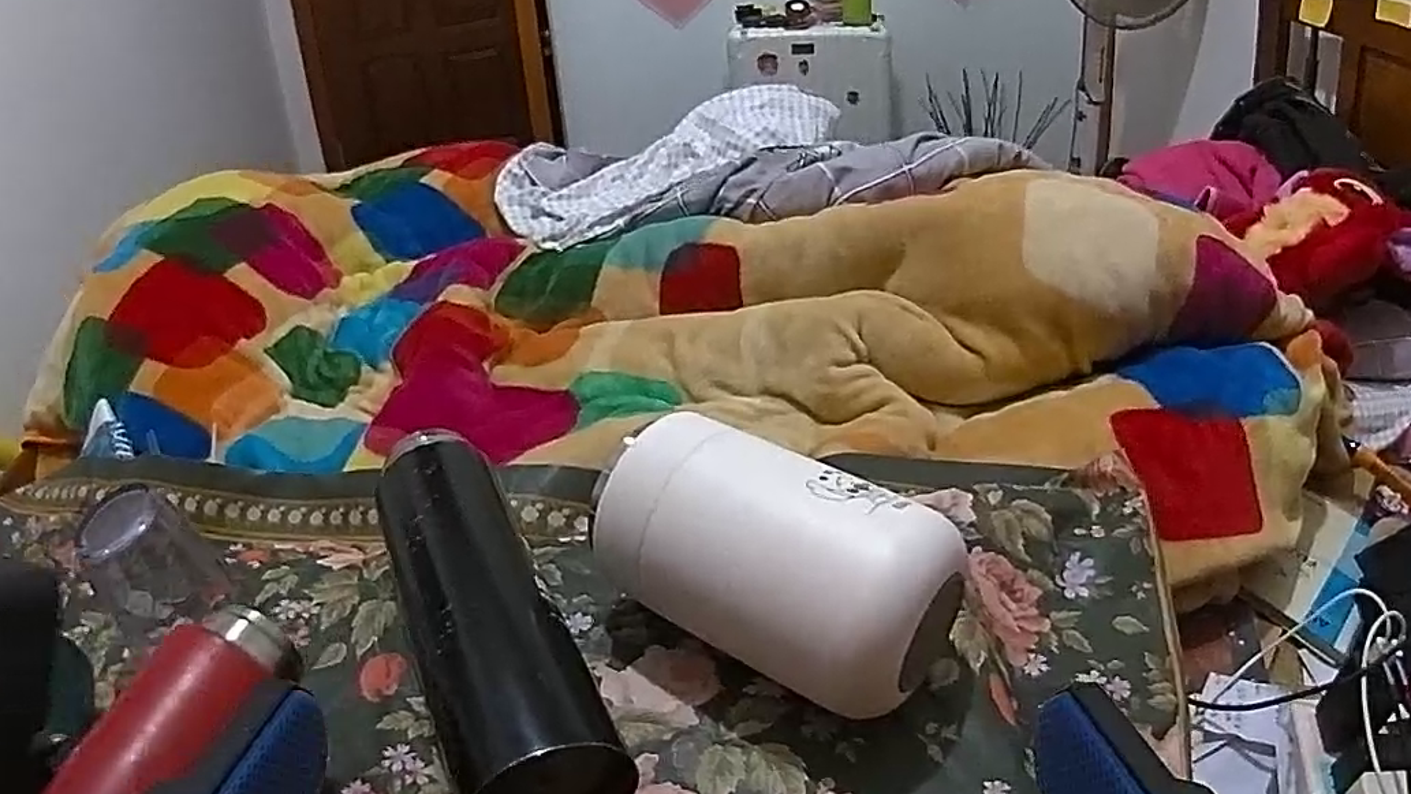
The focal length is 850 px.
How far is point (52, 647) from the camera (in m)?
0.142
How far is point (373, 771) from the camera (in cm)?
31.2
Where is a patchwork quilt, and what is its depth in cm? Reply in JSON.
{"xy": [262, 320], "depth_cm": 78.4}
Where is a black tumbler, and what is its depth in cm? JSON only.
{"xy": [544, 771], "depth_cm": 26.2}
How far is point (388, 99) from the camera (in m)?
2.565
